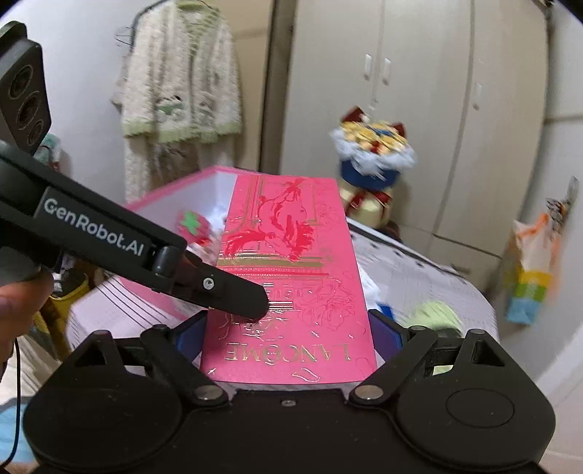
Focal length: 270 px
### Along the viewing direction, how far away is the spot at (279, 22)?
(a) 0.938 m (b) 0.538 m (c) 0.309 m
(a) 0.938 m

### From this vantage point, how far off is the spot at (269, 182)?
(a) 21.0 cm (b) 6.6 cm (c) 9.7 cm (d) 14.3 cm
(a) 21.0 cm

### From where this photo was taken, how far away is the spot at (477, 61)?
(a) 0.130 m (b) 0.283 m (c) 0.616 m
(c) 0.616 m

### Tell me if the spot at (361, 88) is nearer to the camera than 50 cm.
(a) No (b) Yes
(a) No

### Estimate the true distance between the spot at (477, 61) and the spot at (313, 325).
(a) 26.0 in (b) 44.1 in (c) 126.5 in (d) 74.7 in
(b) 44.1 in

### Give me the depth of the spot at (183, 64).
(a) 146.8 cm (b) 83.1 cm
(b) 83.1 cm

